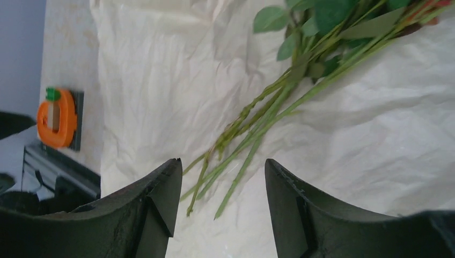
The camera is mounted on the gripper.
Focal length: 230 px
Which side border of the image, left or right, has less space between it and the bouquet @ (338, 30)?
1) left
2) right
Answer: 2
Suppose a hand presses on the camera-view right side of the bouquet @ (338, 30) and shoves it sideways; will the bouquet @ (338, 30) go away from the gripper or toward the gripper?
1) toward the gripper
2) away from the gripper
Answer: 1
